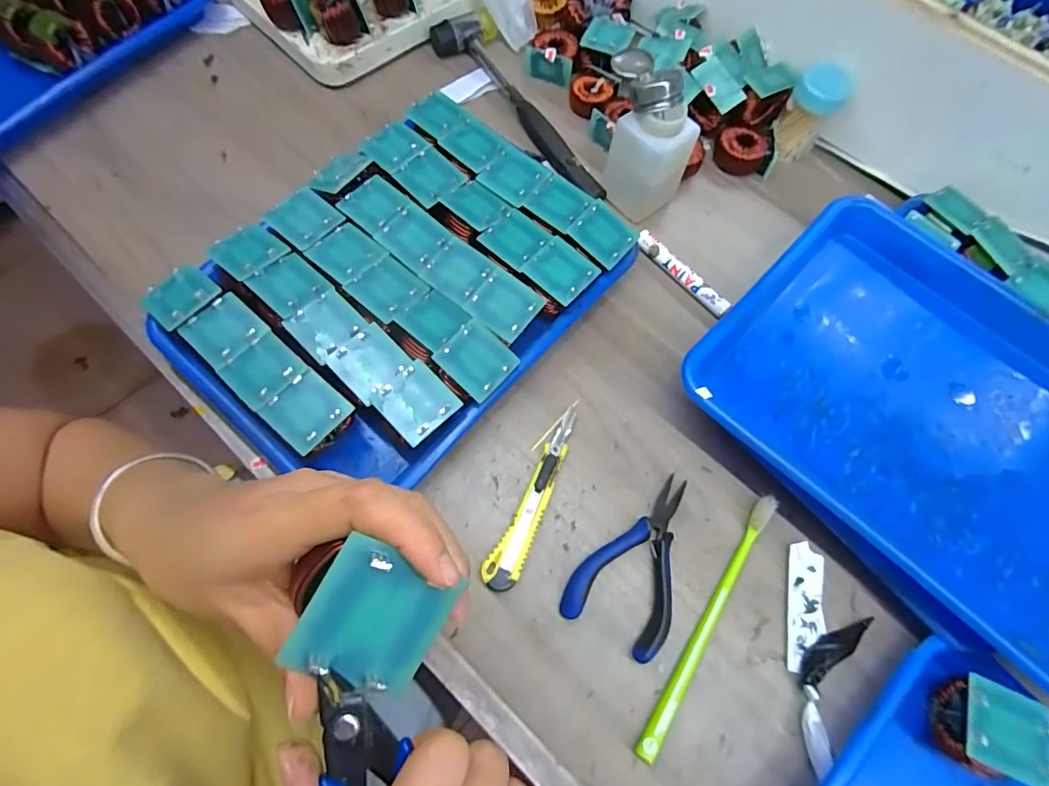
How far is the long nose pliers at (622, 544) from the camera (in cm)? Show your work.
Edges: (674, 475), (640, 663)
Physical size across the line of sight ≈ 13.3 cm
Size in the image = √((674 - 640)² + (663 - 475)²) = 191 px
Focal length ≈ 500 px
Depth = focal length × physical size / size in the image = 500 × 13.3 / 191 = 34.8 cm
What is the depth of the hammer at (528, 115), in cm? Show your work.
Edges: (456, 18), (591, 196)
Physical size across the line of sight ≈ 22.5 cm
Size in the image = √((591 - 456)² + (196 - 18)²) = 223 px
Depth = focal length × physical size / size in the image = 500 × 22.5 / 223 = 50.4 cm
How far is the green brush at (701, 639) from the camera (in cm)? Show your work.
Edges: (768, 495), (642, 760)
Physical size across the line of sight ≈ 19.7 cm
Size in the image = √((768 - 642)² + (760 - 495)²) = 293 px
Depth = focal length × physical size / size in the image = 500 × 19.7 / 293 = 33.6 cm
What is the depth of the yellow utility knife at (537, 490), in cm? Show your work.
Edges: (576, 402), (491, 590)
Physical size across the line of sight ≈ 15.0 cm
Size in the image = √((576 - 491)² + (590 - 402)²) = 206 px
Depth = focal length × physical size / size in the image = 500 × 15.0 / 206 = 36.4 cm
